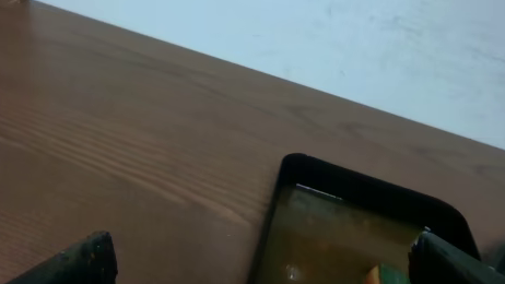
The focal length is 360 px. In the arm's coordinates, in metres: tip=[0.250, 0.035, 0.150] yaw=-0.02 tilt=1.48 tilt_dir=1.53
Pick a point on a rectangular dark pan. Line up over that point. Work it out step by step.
Rectangular dark pan: at (350, 201)
Going straight down, the gripper lands: below the picture
Offset right in the picture ~ 0.133 m
Offset up in the picture ~ 0.212 m
Picture right, in the arm's axes = (cos(yaw), sin(yaw)) = (cos(-0.02), sin(-0.02)) = (1.000, -0.020)
Picture up, in the arm's axes = (-sin(yaw), cos(yaw)) = (0.020, 1.000)
Move = offset right * picture right + offset up * picture up = 0.133 * (1.000, -0.020) + 0.212 * (0.020, 1.000) = (0.137, 0.209) m
Target = tip + move = (0.250, 0.035) + (0.137, 0.209) = (0.387, 0.244) m
Distance to move = sqrt(0.137**2 + 0.209**2) = 0.250 m
Already lined up (within 0.02 m)? 0.250 >= 0.02, so no
